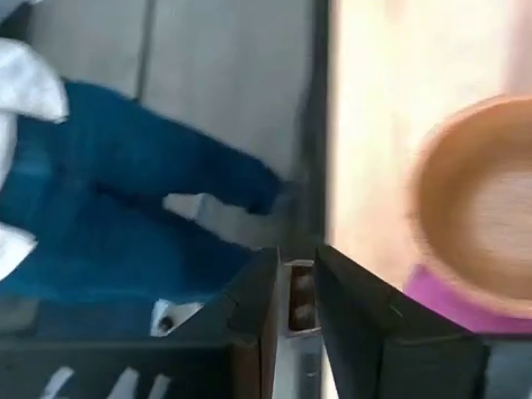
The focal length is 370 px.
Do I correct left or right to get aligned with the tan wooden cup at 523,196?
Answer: Right
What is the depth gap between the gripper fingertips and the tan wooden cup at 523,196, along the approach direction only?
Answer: 8.4 centimetres
